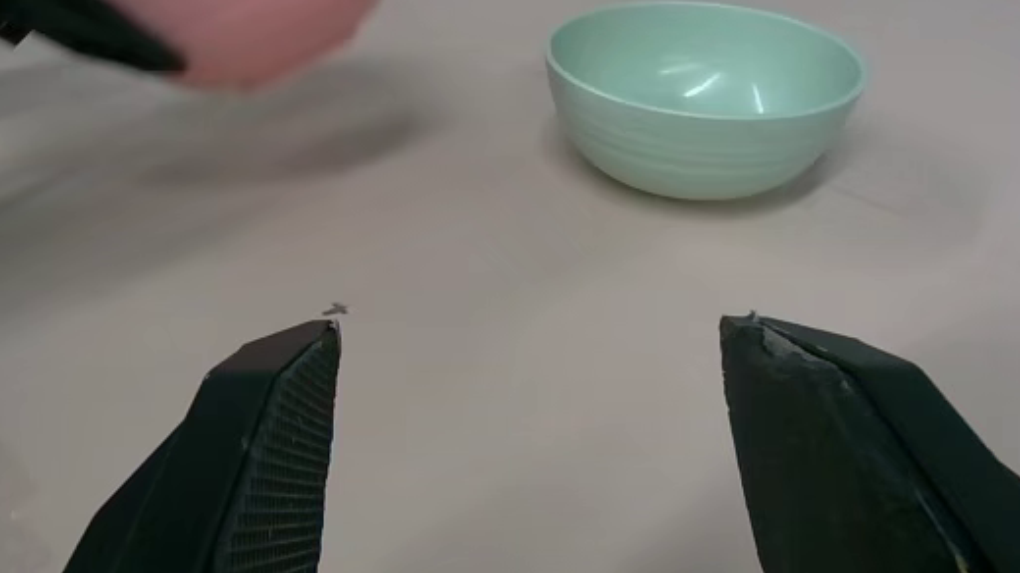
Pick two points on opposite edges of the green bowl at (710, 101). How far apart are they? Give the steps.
Physical span ≈ 11.3 cm
Endpoints: (551, 91), (853, 111)
Span in pixels = √((853 - 551)² + (111 - 91)²) = 303 px
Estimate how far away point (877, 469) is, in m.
0.064
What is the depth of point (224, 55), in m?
0.298
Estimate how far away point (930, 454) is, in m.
0.063
